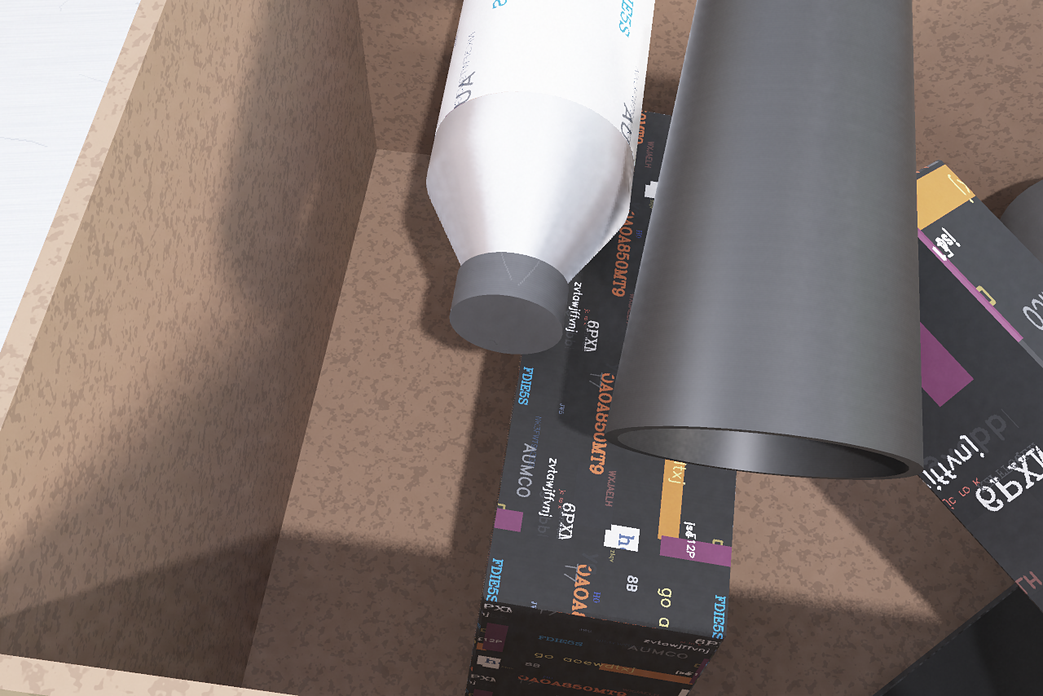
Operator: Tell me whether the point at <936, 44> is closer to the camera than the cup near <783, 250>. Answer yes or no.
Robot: No
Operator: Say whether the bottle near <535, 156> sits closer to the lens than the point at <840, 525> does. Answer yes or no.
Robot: Yes
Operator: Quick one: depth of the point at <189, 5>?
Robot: Depth: 0.314 m.
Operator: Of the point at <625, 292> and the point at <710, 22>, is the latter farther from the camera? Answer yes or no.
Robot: No
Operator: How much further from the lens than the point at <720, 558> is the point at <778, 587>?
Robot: Looks like 0.103 m.
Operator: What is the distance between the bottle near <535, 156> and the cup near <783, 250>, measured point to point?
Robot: Straight line: 0.096 m.
